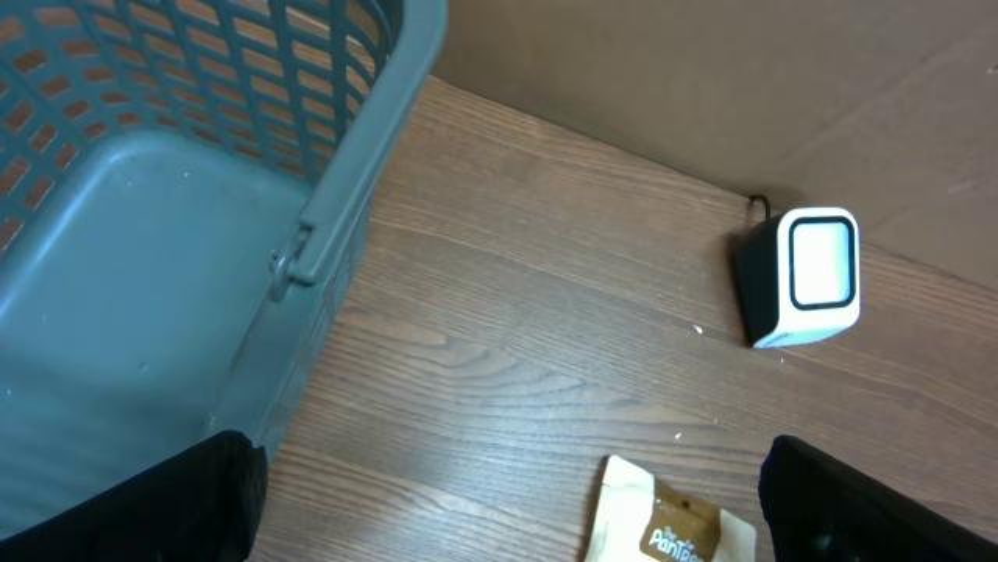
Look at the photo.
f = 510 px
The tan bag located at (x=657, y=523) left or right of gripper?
right
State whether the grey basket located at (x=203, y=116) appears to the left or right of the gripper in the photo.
left
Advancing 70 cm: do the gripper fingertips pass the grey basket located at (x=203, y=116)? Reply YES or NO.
YES
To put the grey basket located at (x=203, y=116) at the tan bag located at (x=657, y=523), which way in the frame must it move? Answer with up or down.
down
